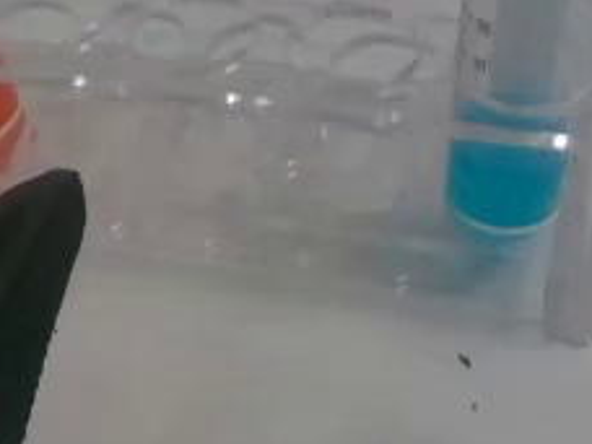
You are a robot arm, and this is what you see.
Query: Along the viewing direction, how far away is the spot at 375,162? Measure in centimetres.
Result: 25.1 cm
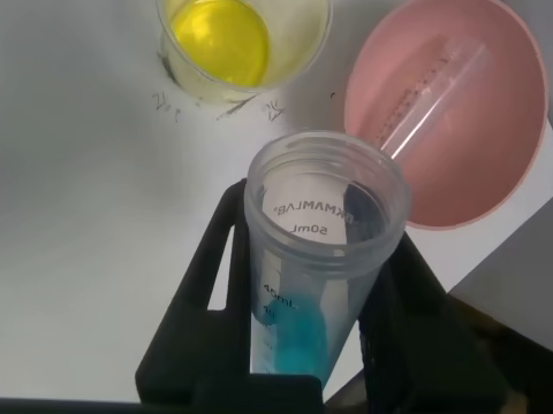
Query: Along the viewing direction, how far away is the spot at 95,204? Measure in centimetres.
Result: 26.0 cm
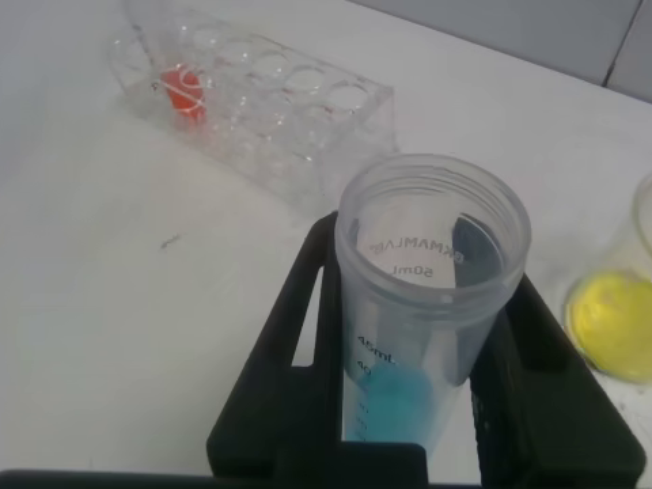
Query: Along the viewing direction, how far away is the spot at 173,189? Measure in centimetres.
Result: 37.9 cm
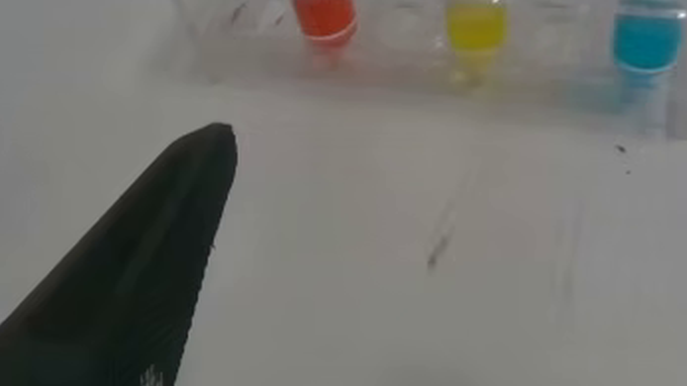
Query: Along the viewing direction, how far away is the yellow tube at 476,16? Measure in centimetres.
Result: 28.0 cm
